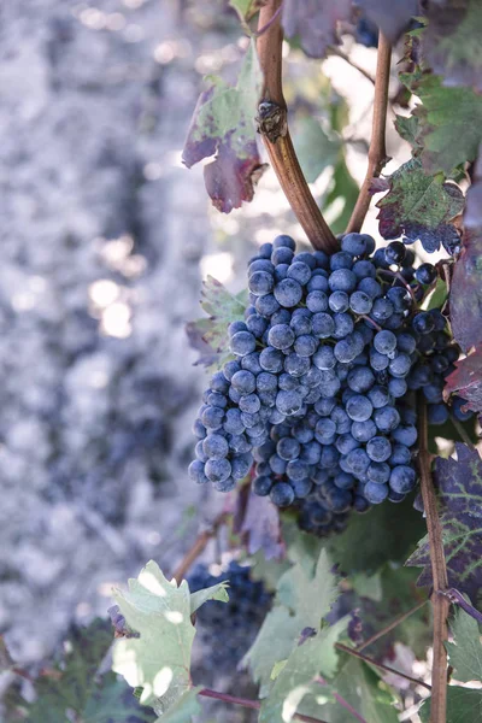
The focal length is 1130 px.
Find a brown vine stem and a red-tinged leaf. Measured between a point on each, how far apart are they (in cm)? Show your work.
Brown vine stem: pixel (438, 577), depth ≈ 61.6 cm
Red-tinged leaf: pixel (228, 136), depth ≈ 62.5 cm
Offset in the image plane ≈ 26.8 cm
Depth offset = 62.5 − 61.6 = 0.9 cm
Total distance = √(offset in the image plane² + depth offset²) = √(26.8² + 0.9²) = 26.8 cm
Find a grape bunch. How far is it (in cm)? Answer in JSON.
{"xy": [327, 381], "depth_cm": 62.3}
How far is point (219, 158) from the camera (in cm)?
63.3
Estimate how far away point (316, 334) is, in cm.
60.6
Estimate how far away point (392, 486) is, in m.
0.635
